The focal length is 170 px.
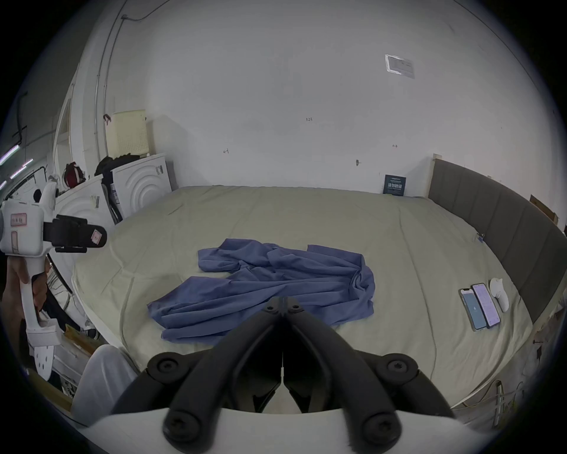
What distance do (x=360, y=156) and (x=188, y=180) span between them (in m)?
1.47

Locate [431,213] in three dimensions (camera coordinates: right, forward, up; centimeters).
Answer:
(78.9, 66.9, 7.4)

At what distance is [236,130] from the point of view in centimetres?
108.9

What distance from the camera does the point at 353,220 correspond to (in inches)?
25.46

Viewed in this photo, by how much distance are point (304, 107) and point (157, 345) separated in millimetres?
1322

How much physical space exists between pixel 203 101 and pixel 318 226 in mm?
1336

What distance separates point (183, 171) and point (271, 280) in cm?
147.7

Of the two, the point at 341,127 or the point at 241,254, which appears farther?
the point at 341,127

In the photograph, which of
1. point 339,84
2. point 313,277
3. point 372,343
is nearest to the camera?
point 372,343

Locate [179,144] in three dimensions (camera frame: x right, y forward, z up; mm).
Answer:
(-953, 1221, 755)

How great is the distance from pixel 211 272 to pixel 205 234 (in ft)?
0.70

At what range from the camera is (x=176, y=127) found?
114.5cm

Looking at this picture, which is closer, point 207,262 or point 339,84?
point 207,262

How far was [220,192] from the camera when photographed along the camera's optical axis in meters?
1.03

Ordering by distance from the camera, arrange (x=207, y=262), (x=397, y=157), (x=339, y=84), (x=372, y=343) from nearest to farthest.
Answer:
(x=372, y=343) → (x=207, y=262) → (x=339, y=84) → (x=397, y=157)

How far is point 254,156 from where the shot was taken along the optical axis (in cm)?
116.3

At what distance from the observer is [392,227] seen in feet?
1.91

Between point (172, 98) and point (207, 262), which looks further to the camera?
point (172, 98)

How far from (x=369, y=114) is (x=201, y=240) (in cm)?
121.4

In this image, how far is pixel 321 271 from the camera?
0.38 meters

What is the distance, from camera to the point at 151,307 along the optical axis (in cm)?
26.9

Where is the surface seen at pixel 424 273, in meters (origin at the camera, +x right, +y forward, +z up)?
(0.408, 0.361, -0.135)

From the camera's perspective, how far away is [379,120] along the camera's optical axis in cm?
85.7
